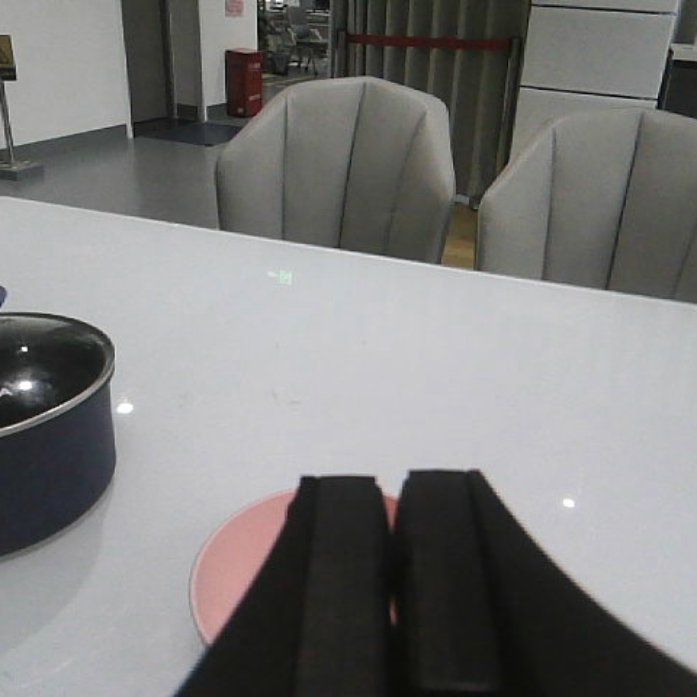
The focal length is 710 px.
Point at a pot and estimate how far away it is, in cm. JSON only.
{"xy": [12, 398], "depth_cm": 40.4}
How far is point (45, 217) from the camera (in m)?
1.033
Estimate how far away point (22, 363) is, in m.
0.429
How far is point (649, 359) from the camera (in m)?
0.731
